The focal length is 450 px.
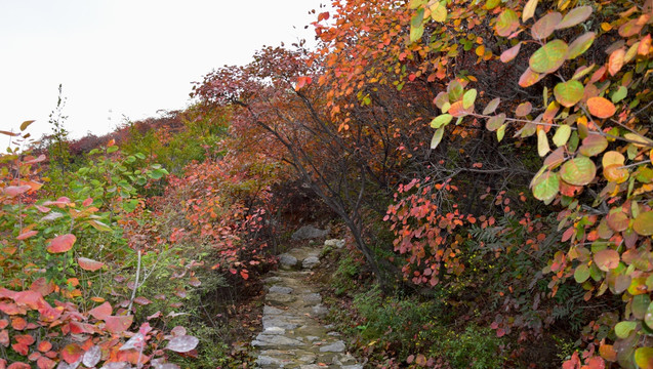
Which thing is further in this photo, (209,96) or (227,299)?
(227,299)

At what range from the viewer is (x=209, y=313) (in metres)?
6.25

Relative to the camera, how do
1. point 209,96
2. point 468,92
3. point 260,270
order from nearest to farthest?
point 468,92, point 209,96, point 260,270

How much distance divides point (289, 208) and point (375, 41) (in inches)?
291

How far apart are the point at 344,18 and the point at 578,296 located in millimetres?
3414

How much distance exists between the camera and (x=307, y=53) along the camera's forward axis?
5.91 metres

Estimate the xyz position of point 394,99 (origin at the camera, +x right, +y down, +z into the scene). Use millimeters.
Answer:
(792, -990, 5324)

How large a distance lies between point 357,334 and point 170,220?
9.41 feet

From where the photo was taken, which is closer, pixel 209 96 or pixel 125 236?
pixel 125 236

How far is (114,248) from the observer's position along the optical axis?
3.23 m

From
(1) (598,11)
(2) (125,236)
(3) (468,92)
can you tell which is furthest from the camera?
(2) (125,236)

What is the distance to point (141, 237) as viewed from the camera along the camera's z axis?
4.77 metres

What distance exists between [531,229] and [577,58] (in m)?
1.37

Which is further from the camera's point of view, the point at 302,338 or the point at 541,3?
the point at 302,338

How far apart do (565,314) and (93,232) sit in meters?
3.40

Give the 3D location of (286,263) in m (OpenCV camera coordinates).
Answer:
(-0.81, 1.62, 9.25)

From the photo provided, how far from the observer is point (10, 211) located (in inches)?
94.0

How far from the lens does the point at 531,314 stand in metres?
3.67

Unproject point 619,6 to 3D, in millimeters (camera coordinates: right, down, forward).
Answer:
(1947, -1181, 3020)

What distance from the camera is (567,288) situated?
3.65 m

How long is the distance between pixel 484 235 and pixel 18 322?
3305 millimetres

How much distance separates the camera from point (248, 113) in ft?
20.2

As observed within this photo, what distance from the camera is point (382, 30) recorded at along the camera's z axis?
4.36 metres
